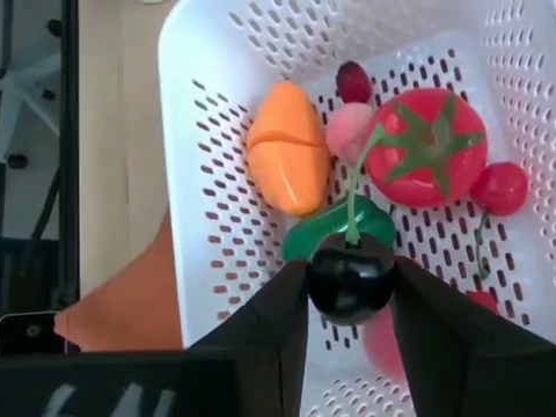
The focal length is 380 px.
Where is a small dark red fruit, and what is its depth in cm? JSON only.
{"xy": [353, 81], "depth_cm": 20.1}
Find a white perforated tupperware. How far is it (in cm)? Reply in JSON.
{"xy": [231, 220], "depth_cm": 18.6}
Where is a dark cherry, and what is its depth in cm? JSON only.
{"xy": [351, 278], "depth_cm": 9.1}
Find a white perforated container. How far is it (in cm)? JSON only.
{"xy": [231, 70], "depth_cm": 20.1}
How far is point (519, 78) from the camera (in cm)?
15.2
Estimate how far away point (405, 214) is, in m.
0.199
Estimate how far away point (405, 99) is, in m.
0.163
